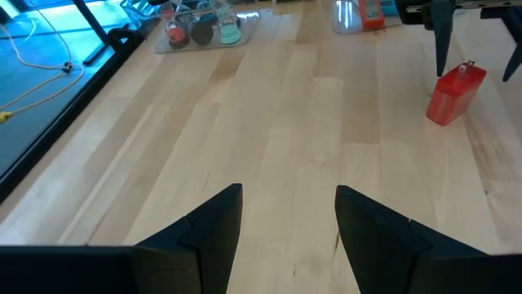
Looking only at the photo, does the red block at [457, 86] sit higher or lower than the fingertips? higher
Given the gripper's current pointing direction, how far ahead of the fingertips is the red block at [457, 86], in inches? roughly 7.5in
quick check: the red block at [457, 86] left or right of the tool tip right
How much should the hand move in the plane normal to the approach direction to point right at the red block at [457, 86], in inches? 7.8in to the right / 0.9in up
